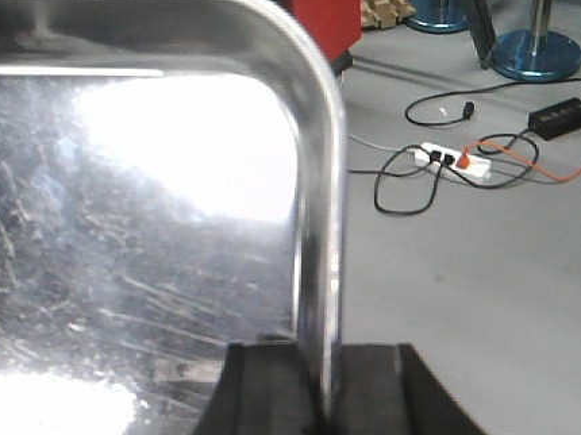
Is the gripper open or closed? It looks closed, with its dark fingers at the tray's rim.
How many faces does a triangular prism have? Five faces
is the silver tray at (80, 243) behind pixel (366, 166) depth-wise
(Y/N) N
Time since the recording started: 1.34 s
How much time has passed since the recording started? 1.34 s
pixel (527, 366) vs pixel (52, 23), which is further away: pixel (527, 366)
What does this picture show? A shiny, scratched metal tray fills the left side in front of a dark gripper, with a grey floor, cables and a white power strip behind it.
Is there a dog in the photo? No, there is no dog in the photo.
